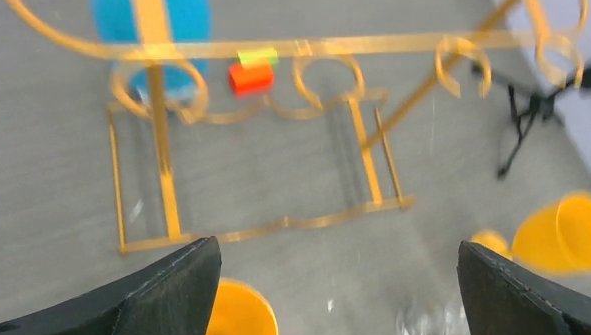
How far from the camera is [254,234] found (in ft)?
1.674

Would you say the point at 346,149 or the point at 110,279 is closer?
the point at 110,279

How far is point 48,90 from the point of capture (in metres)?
0.520

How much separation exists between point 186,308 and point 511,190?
618 mm

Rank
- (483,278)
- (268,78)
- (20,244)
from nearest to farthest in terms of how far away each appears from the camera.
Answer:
(483,278), (20,244), (268,78)

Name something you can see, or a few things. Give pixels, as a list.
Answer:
- rack (301, 48)

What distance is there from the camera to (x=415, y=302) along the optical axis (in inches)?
20.60

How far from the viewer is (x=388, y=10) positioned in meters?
0.692

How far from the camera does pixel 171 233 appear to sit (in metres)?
0.476

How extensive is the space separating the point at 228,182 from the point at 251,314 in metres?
0.213

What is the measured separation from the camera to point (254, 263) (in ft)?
1.633

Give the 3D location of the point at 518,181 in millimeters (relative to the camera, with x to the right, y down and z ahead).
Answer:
(345, 21, 632)

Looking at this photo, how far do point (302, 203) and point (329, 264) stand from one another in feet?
0.270

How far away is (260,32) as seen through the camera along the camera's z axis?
618 millimetres

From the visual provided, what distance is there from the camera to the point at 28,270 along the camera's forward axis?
0.448m

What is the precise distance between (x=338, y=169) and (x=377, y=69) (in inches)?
7.05

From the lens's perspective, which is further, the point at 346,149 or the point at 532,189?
the point at 532,189

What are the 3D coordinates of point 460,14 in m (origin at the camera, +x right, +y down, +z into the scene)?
(0.285, -0.263, 0.732)
